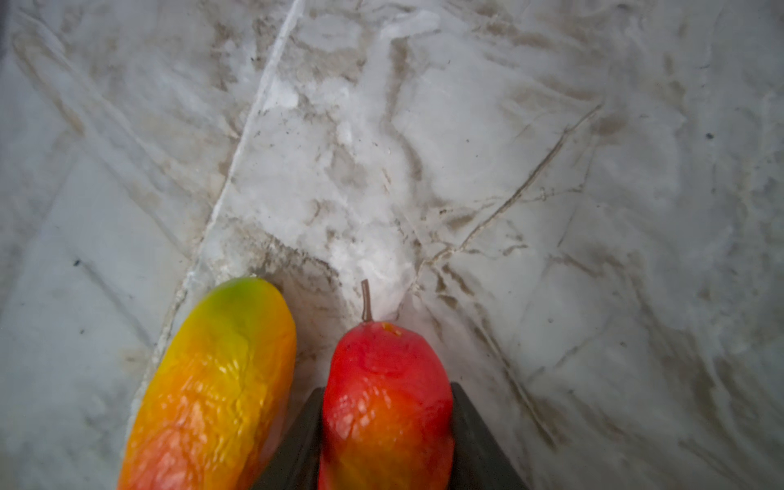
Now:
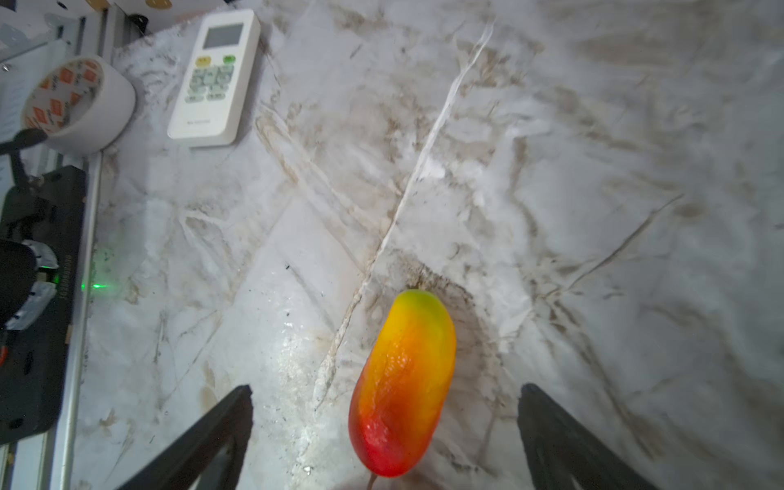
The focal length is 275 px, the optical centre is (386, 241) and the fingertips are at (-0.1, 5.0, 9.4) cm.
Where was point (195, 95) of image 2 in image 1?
out of view
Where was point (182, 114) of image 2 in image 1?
out of view
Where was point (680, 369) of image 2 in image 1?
[590, 332]
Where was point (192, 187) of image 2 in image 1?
out of view
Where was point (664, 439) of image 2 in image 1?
[568, 423]
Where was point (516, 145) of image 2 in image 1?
[395, 50]
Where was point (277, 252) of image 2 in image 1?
[59, 243]
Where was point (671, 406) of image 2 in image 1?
[578, 380]
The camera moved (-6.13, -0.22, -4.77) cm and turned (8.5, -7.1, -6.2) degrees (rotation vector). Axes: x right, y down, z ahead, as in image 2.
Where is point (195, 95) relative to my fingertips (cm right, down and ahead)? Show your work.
Same point in image 1: out of view, so can't triangulate
Depth ~ 23.2 cm
Right of the camera ~ -16.1 cm
Down from the camera ~ -11.6 cm
Offset = (right, down, depth) - fingertips = (-16.1, -11.6, 23.2) - (-0.1, 5.0, 9.4) = (-16.0, -16.6, 13.8) cm
Between the fingers? no
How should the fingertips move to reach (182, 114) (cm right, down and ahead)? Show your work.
Same point in image 1: out of view, so can't triangulate
Depth ~ 22.8 cm
Right of the camera ~ -16.9 cm
Down from the camera ~ -9.8 cm
Offset = (right, down, depth) - fingertips = (-16.9, -9.8, 22.8) - (-0.1, 5.0, 9.4) = (-16.8, -14.8, 13.4) cm
Between the fingers? no
